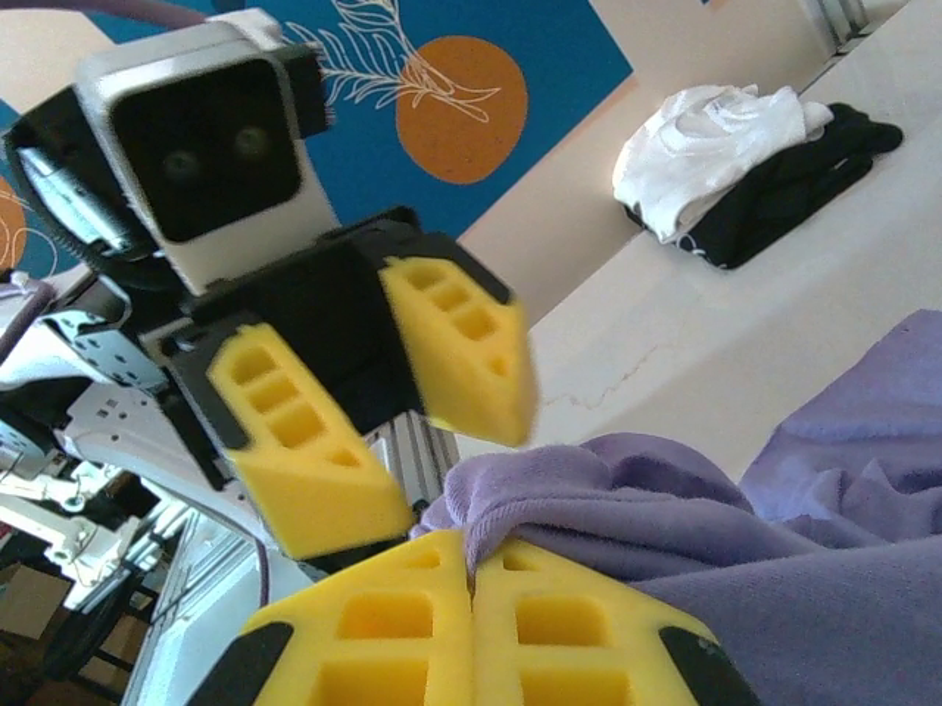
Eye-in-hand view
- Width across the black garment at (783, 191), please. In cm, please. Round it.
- Around 6 centimeters
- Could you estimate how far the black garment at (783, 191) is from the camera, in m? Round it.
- Around 0.51 meters
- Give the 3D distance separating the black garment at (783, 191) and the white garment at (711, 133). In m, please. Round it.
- Around 0.13 meters
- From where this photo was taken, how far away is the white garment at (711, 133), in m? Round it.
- Around 0.60 meters
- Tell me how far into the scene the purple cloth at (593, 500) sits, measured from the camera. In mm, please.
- Around 94 millimeters
